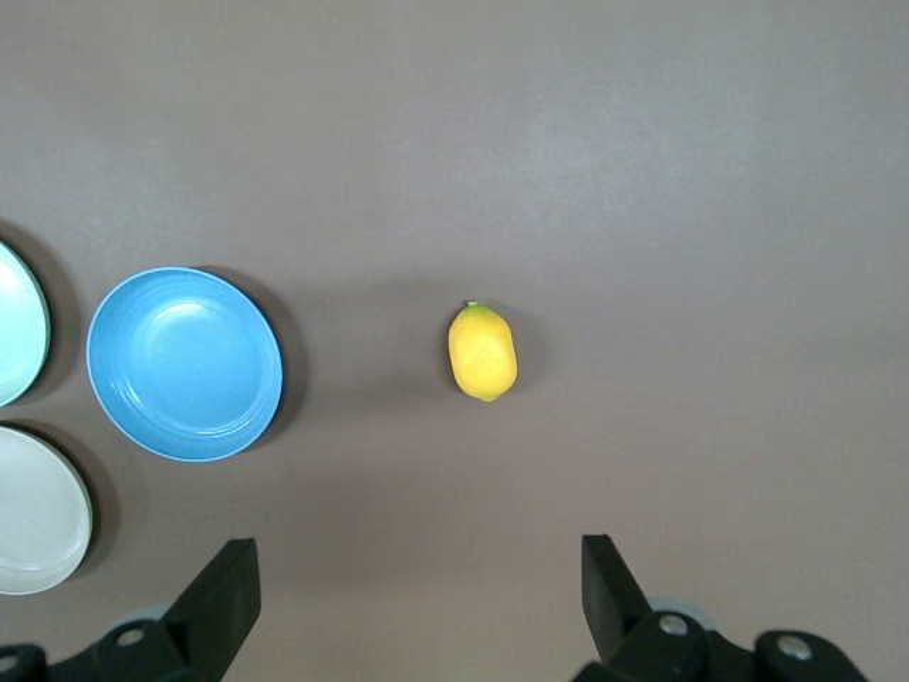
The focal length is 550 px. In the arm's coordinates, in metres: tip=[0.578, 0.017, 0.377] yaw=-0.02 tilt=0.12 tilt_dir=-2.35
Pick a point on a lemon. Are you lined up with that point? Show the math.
Lemon: pixel (480, 347)
Going straight down, the gripper lands at: (473, 336)
Gap right in the picture ~ 0.006 m
Gap up in the picture ~ -0.009 m
Picture right, in the arm's axes = (cos(yaw), sin(yaw)) = (cos(-0.02), sin(-0.02)) = (1.000, -0.020)
Picture up, in the arm's axes = (-sin(yaw), cos(yaw)) = (0.020, 1.000)
Move = gap right * picture right + gap up * picture up = 0.006 * (1.000, -0.020) + (-0.009) * (0.020, 1.000) = (0.006, -0.009) m
Goal = tip + move = (0.578, 0.017) + (0.006, -0.009) = (0.584, 0.008) m
Length of the move = sqrt(0.006**2 + (-0.009)**2) = 0.011 m
Lined up (within 0.02 m)? 0.011 < 0.02, so yes
